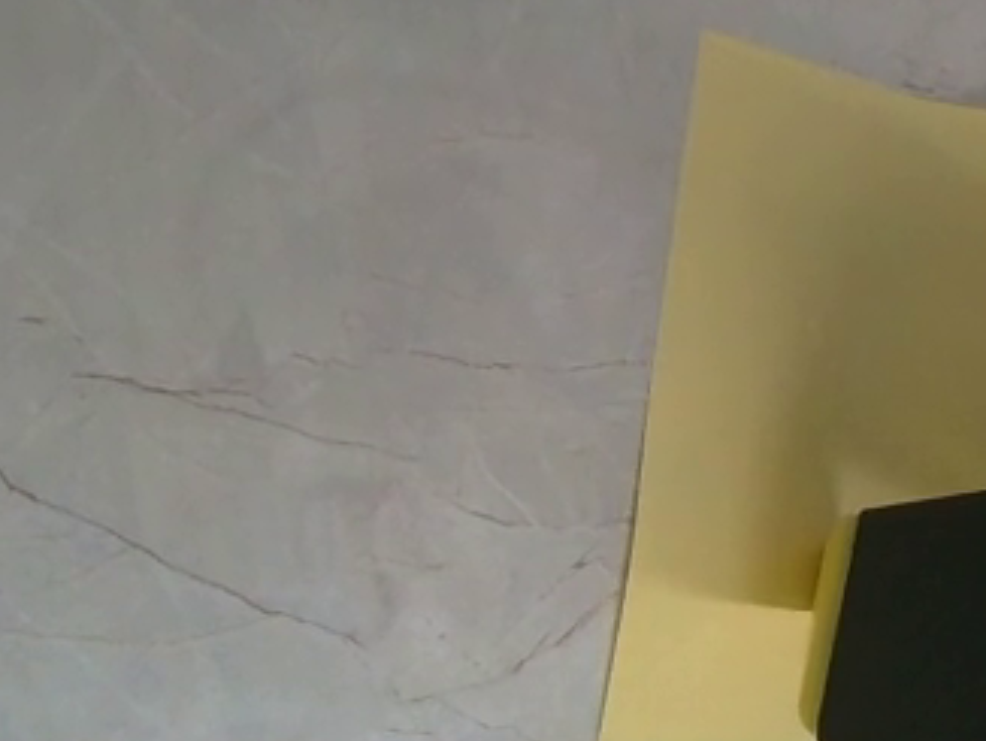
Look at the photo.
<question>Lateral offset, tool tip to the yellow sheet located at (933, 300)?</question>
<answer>Right 77 mm.</answer>
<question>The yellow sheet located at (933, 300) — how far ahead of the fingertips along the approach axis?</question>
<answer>136 mm.</answer>
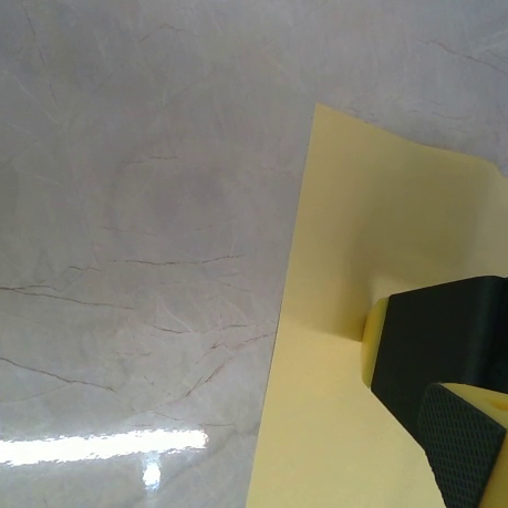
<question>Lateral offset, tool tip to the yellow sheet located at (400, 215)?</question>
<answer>Right 90 mm.</answer>
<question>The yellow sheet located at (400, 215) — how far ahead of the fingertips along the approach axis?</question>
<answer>117 mm.</answer>
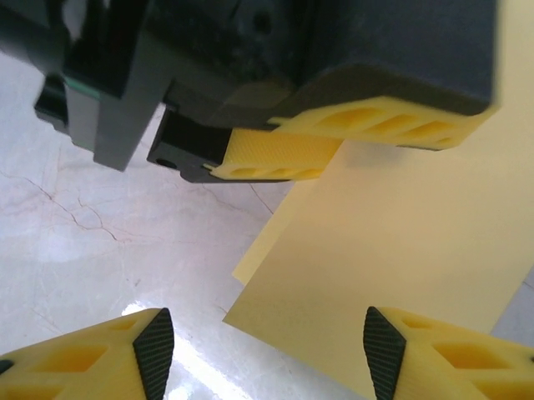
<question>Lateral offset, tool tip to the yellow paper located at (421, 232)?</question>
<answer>Right 67 mm.</answer>
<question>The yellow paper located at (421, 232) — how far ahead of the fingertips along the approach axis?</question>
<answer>53 mm.</answer>
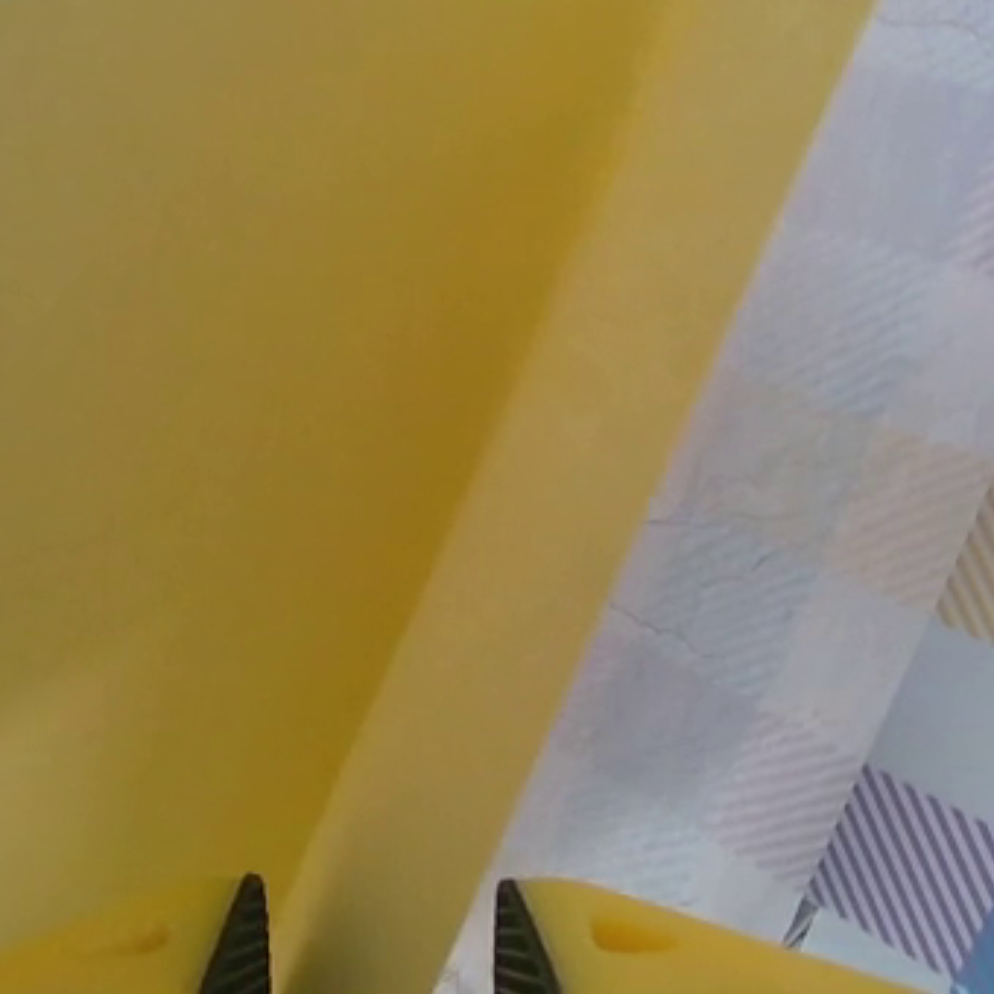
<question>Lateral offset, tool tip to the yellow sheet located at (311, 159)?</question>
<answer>Left 6 mm.</answer>
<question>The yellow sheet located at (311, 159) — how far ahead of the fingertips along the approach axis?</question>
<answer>47 mm.</answer>
